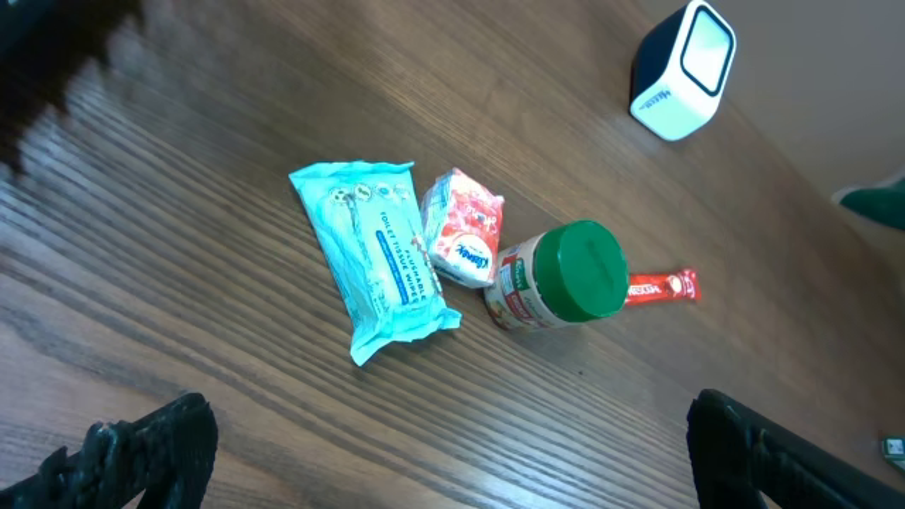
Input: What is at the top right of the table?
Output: A white and dark box-shaped object
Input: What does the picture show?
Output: A wooden surface holds a light blue pack of toilet tissue, a small red and white packet, a jar with a green lid, a red-wrapped bar and a white and dark box-shaped object, with black gripper fingers at the lower edges.
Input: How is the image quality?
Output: The image is fairly clear and adequately lit, with some soft glare on the wooden surface.
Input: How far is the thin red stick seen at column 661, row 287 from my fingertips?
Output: ~16.5 inches
